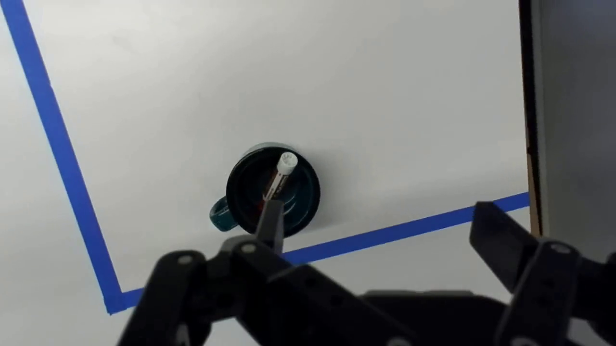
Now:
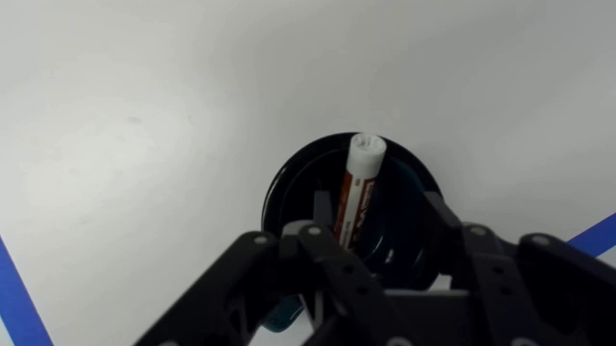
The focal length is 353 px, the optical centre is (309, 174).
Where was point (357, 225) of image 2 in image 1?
[276, 191]
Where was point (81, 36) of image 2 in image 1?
[139, 21]
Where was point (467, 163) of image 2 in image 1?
[357, 167]
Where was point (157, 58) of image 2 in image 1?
[186, 51]
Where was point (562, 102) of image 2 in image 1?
[425, 147]
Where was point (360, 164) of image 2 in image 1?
[283, 169]
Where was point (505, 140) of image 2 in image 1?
[383, 159]
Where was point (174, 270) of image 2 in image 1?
[171, 182]
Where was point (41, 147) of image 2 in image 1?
[101, 88]
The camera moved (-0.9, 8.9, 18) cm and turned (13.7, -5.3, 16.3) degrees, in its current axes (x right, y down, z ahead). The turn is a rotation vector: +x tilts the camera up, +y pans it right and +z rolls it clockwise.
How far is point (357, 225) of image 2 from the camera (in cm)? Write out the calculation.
Match in image 1: (276, 191)
Lens distortion: small
Corrected for the turn = (276, 191) rotated by (-13.7, 5.3, -16.3) degrees = (326, 281)
Parallax in y = 281 - 225 = 56 px
Pixels from centre = 281 - 174 = 107 px
Depth = (focal length · move down - pixels from centre · move ahead) / parallax = (353 · 8.9 - 107 · 18) / 56 = (3141.7 - 1926) / 56 = 1215.7 / 56 = 21.7 cm
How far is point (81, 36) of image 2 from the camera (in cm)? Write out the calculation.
Match in image 1: (139, 21)
Lens distortion: small
Corrected for the turn = (139, 21) rotated by (-13.7, 5.3, -16.3) degrees = (164, 160)
Parallax in y = 160 - 36 = 124 px
Pixels from centre = 160 - 174 = -14 px
Depth = (focal length · move down - pixels from centre · move ahead) / parallax = (353 · 8.9 - (-14) · 18) / 124 = (3141.7 - (-252)) / 124 = 3393.7 / 124 = 27.4 cm
